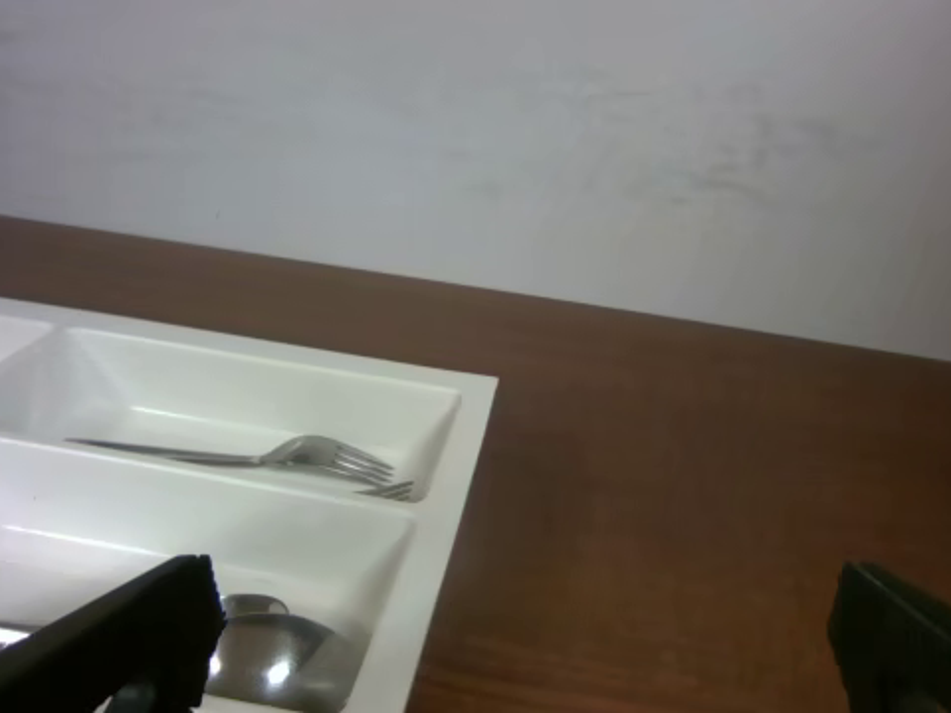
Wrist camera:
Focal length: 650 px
(1) Camera view: the fork located at (312, 452) left or right of the gripper?
A. left
B. right
Solution: A.
(2) Along the approach axis, how far is the fork located at (312, 452) ahead of the jaws?
A. 6 centimetres
B. 23 centimetres
C. 9 centimetres
D. 15 centimetres
Solution: B.
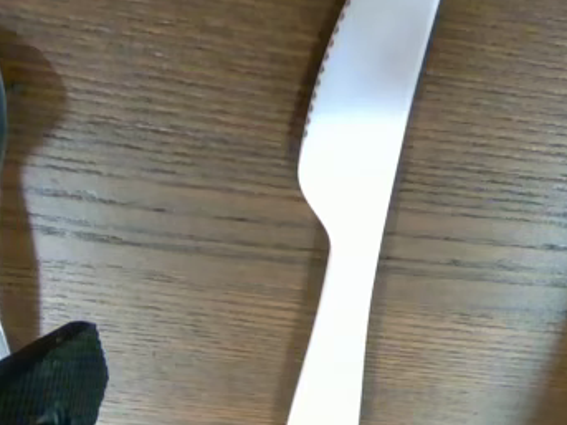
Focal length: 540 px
(3) Along the approach axis, how far is the utensil located at (377, 47) ahead of the jaws?
A. 2 centimetres
B. 4 centimetres
Solution: B.
